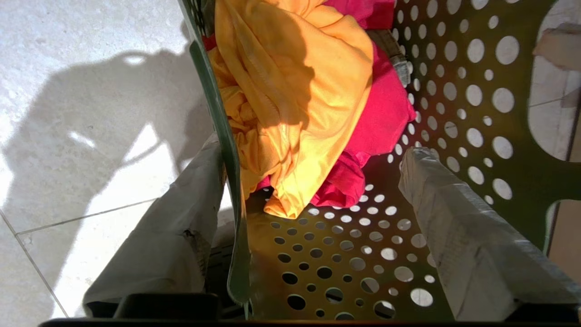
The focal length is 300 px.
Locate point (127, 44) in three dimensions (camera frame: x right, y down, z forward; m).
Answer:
(-0.224, -0.166, 0.402)

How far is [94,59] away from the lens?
15.53 inches

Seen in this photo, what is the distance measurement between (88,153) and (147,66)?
15.2 cm

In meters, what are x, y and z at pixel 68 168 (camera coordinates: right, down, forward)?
(-0.320, 0.005, 0.421)

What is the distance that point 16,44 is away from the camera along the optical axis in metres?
0.365

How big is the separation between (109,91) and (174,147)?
116 mm

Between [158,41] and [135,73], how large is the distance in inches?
2.20

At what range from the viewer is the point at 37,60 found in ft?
1.232

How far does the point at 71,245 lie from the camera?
451 millimetres

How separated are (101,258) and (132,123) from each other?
9.01 inches

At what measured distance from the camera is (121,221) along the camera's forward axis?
18.34 inches

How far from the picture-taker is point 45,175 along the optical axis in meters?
0.413

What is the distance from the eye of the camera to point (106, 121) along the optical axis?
1.377 feet

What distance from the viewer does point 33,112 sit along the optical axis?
389mm
